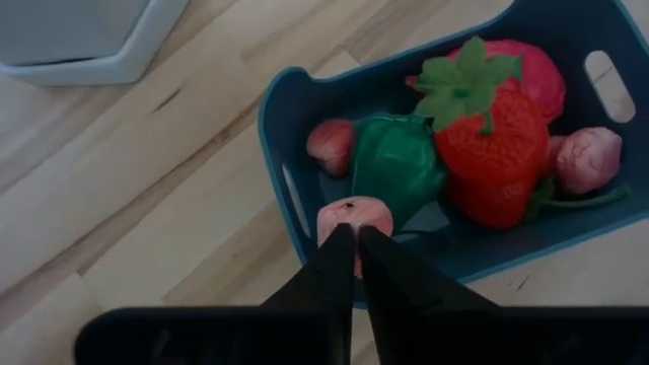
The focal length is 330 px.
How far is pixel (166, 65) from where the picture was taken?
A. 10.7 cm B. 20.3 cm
B
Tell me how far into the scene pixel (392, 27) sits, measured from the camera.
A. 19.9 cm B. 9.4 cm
A
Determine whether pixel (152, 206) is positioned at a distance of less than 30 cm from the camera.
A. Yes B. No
A
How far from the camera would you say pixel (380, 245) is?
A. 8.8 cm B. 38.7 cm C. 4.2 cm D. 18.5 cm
A
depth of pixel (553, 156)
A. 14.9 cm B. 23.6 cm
A
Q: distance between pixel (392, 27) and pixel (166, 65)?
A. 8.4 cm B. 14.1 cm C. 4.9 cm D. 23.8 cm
B
